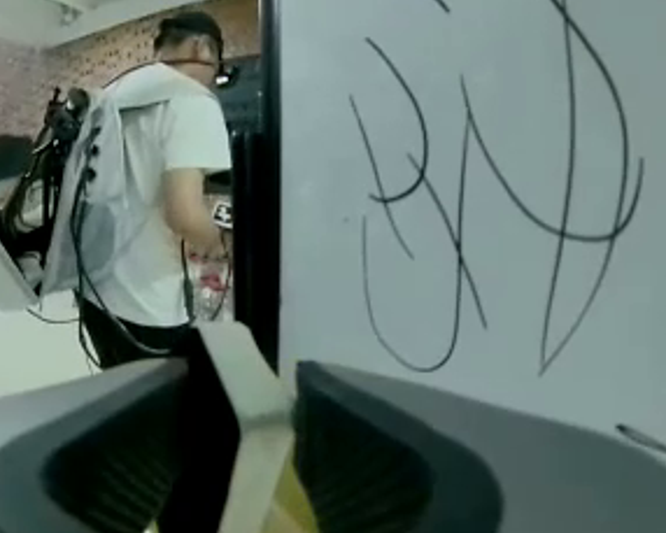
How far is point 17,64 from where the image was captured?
245.9 cm

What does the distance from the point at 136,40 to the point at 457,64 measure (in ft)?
10.595

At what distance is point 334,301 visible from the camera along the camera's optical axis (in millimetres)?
174

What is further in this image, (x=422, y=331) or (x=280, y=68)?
(x=280, y=68)

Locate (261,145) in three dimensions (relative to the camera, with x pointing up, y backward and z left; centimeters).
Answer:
(7.3, -20.1, 4.2)

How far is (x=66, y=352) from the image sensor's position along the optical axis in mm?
1870

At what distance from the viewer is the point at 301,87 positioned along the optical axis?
16.2 cm

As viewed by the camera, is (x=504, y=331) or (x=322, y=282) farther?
(x=322, y=282)

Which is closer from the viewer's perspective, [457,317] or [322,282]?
[457,317]

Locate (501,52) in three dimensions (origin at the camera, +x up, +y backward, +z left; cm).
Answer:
(6.2, -9.4, -5.5)

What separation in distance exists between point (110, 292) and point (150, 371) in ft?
2.303

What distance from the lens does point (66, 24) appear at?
2.276 metres

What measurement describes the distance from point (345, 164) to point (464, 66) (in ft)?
0.213

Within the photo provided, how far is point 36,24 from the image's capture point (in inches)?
80.61

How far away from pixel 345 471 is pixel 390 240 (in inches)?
3.35

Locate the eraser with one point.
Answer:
[236, 462]

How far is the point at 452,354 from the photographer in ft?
0.429

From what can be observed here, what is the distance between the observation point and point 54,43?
2.345m
